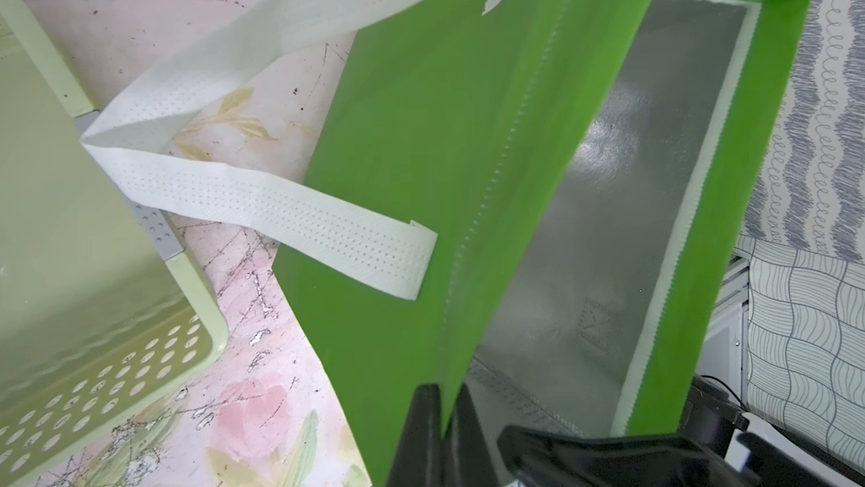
to get to the white strap handle, which way does the gripper go and how far on each axis 35 mm left, 15 mm up, 49 mm forward
What's the distance from my viewpoint to the pale green basket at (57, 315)? approx. 263 mm
Does the pale green basket lie left or right of the jaws? left
